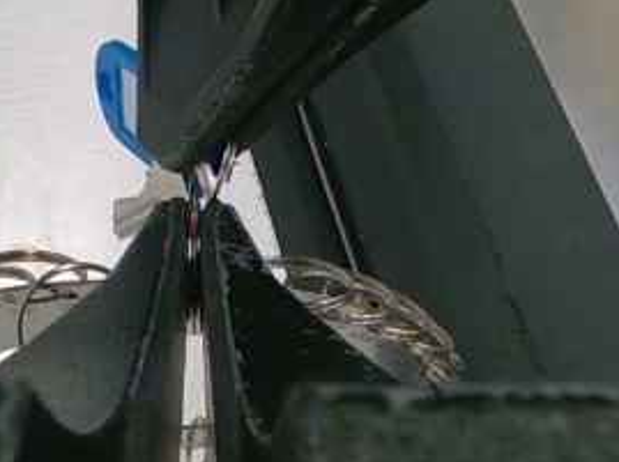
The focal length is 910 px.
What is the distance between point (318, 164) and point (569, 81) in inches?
5.87

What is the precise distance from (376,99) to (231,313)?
0.372 m

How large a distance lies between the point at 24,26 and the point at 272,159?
14.1cm

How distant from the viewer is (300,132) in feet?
1.477

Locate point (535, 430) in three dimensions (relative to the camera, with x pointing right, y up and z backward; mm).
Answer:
(8, -7, -36)

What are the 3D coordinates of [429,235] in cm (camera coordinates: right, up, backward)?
(5.5, -0.1, -43.6)

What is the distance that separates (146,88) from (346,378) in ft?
0.287

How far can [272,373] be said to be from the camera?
0.272ft

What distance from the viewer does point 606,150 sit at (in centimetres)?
47.9

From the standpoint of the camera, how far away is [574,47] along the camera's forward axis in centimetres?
50.2

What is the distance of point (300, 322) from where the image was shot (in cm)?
9.7

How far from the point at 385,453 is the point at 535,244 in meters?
0.424

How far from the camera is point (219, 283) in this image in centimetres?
10.9

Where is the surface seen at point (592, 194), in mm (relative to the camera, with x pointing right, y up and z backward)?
(138, 20, -465)

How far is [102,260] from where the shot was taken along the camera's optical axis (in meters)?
0.397

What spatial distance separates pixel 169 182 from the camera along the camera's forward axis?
0.531 ft

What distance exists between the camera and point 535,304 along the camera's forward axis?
1.421 feet

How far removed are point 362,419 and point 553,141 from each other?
45.6cm
